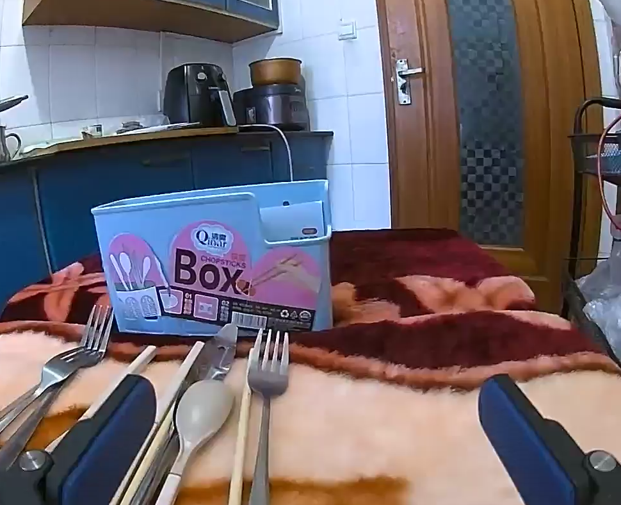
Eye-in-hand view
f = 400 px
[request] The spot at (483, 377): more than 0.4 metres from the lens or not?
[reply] No
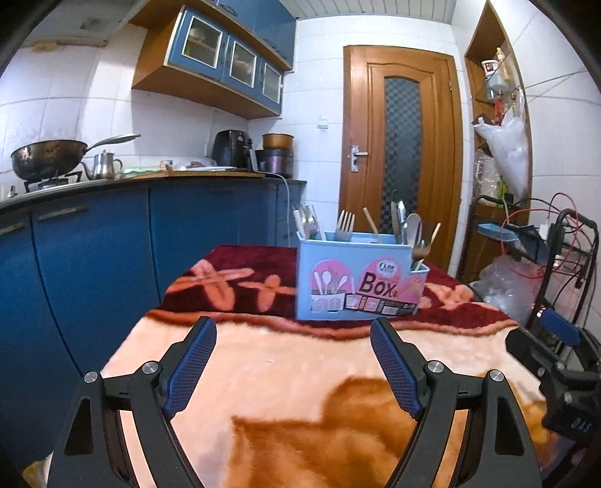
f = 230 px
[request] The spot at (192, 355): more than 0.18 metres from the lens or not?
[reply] No
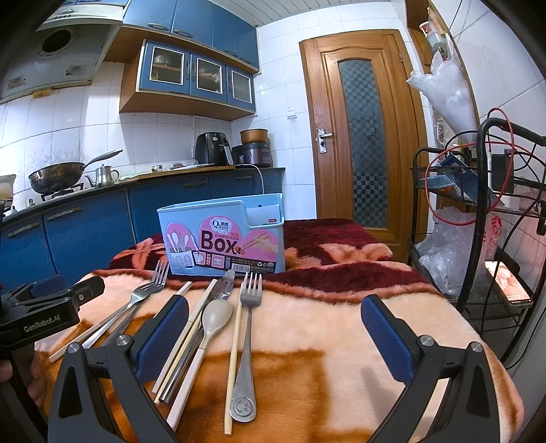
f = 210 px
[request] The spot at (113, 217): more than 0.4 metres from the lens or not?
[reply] Yes
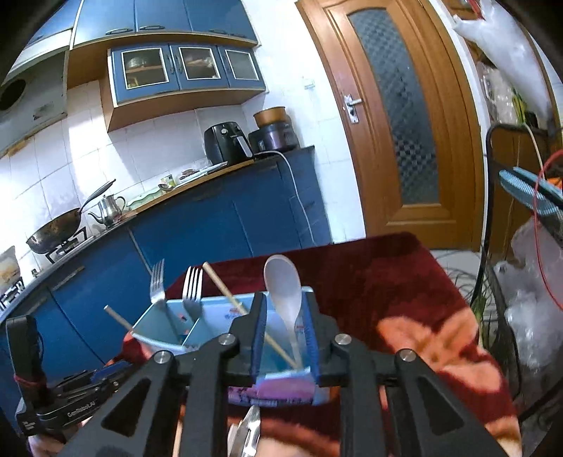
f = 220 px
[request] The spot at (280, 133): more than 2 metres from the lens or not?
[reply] No
